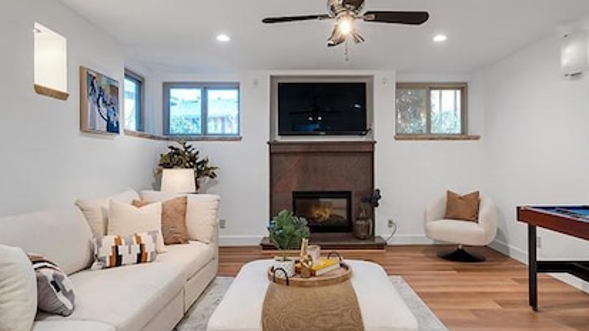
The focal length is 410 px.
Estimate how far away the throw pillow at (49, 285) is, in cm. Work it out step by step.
Endpoints: (46, 258), (56, 315)
Real span ≈ 28.2 cm
Span in pixels = sqrt((56 - 46)^2 + (315 - 258)^2) = 58 px
Distance from the camera = focal length * real span / span in pixels = 410 * 28.2 / 58 = 199.3 cm
